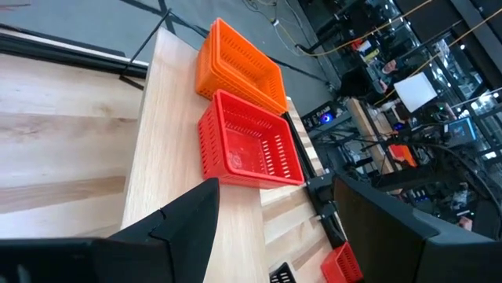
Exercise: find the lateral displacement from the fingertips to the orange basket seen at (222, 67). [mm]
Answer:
54mm to the left
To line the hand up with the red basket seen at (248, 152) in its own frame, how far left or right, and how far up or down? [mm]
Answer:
20mm to the left, 97mm down
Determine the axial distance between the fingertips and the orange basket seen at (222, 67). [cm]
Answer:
26.4cm
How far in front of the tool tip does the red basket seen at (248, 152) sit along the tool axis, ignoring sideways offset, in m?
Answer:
0.282m
